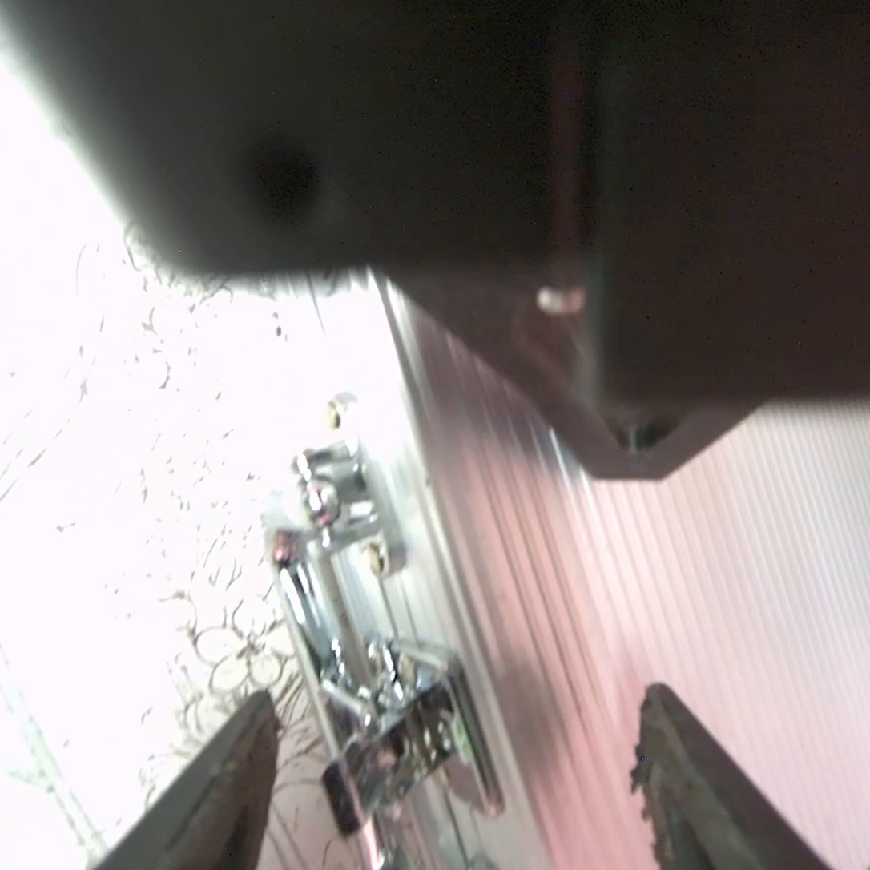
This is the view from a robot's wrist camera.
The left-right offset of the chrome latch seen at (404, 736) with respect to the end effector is 12 millimeters left.
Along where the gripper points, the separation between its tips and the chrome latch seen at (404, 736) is 5 millimeters.
